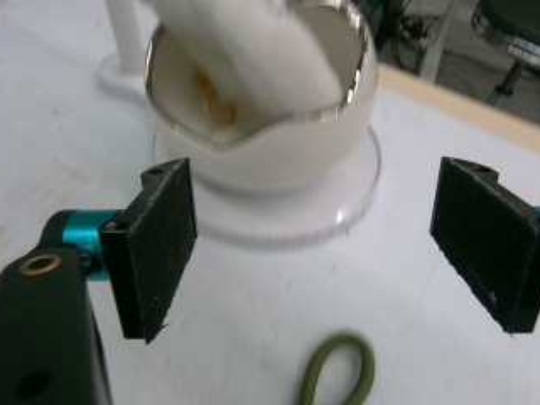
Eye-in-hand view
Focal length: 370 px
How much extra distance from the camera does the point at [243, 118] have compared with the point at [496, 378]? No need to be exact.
8 cm

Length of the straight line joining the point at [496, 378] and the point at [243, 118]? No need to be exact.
22 cm

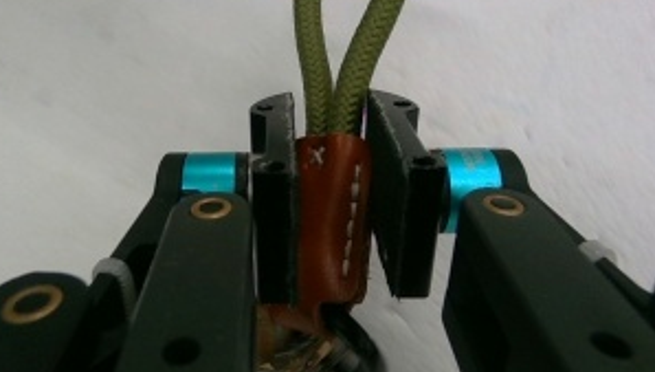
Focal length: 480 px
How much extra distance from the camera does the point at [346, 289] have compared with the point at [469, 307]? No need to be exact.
2 cm

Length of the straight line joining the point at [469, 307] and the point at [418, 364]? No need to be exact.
5 cm

